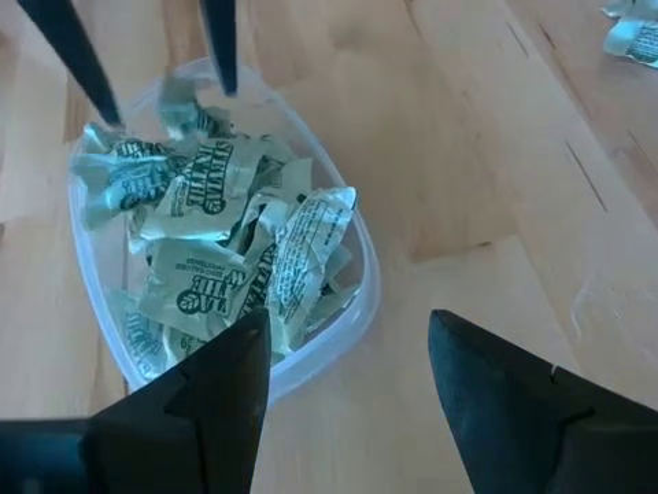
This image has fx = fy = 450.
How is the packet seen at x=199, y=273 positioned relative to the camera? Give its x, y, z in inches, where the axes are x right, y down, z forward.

(-1.5, 0.3, 6.0)

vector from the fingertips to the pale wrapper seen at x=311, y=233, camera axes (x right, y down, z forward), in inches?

(-0.4, -1.0, 1.2)

